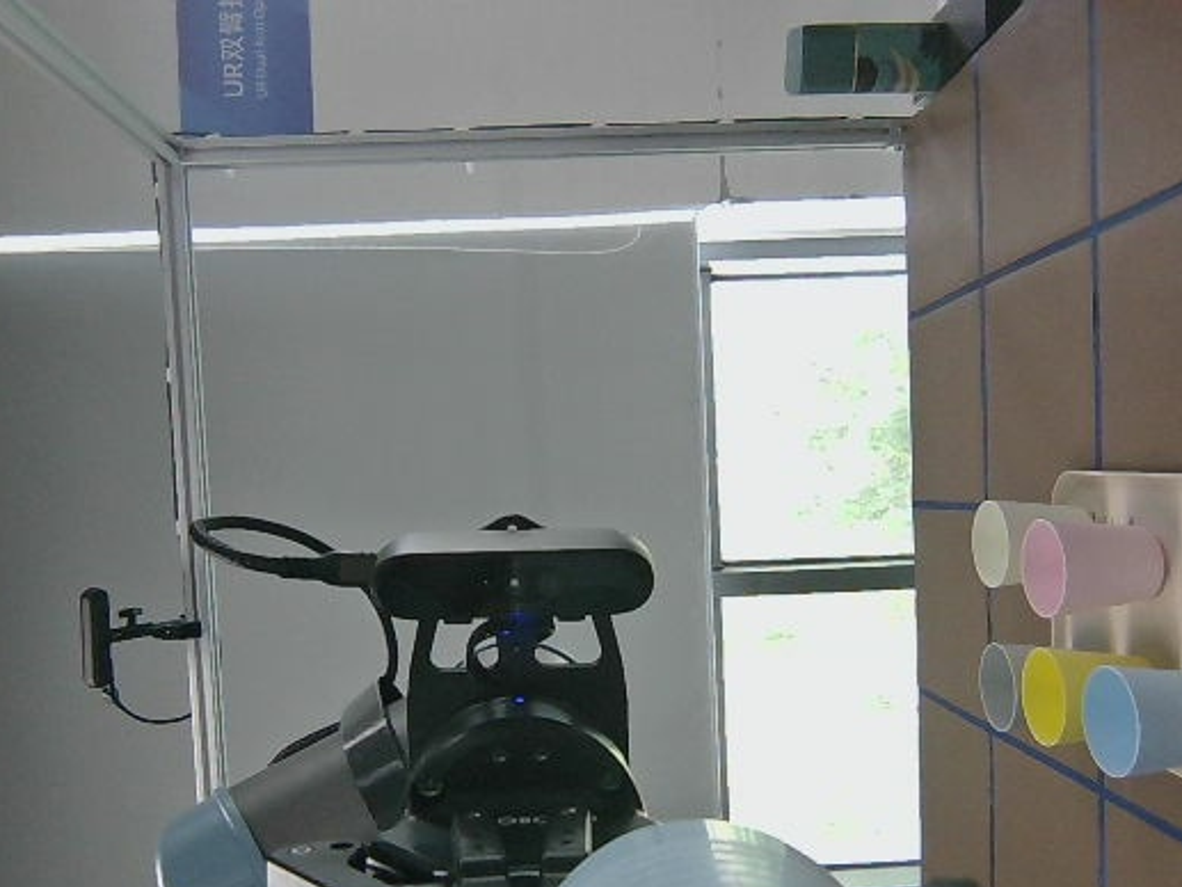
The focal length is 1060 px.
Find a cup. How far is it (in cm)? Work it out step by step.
Location: (1153, 721)
Opposite edges: (1168, 670), (1168, 769)
Apparent span = 769 - 670 = 99 px
Physical span ≈ 6.5 cm
Depth = focal length · physical span / apparent span = 1060 · 6.5 / 99 = 69.6 cm
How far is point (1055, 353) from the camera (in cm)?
95.4
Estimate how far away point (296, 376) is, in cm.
232.3
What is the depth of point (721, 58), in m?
2.22
